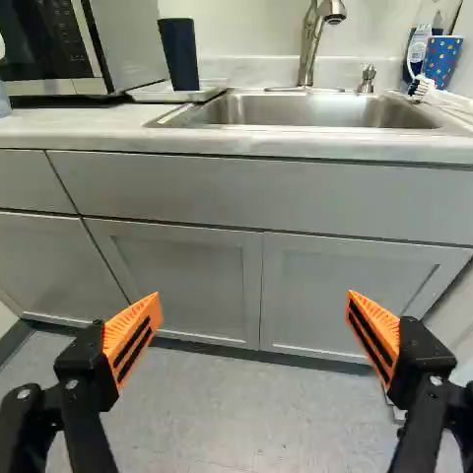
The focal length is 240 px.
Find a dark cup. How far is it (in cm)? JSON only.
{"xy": [180, 54], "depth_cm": 58.5}
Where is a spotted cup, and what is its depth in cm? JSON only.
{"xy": [442, 61], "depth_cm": 62.6}
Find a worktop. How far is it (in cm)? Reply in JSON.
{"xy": [94, 127], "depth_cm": 45.7}
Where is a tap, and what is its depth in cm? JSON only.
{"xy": [308, 54], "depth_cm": 77.0}
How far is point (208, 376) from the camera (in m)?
0.918
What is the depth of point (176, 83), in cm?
62.8
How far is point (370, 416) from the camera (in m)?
0.821
